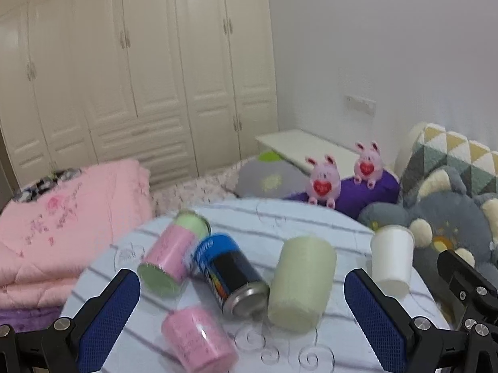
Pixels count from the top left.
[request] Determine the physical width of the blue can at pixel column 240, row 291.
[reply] That'd be about 0.057 meters.
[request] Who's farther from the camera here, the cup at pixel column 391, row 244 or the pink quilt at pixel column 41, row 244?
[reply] The farther one is the pink quilt.
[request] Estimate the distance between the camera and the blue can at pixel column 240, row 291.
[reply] It's 0.263 meters away.
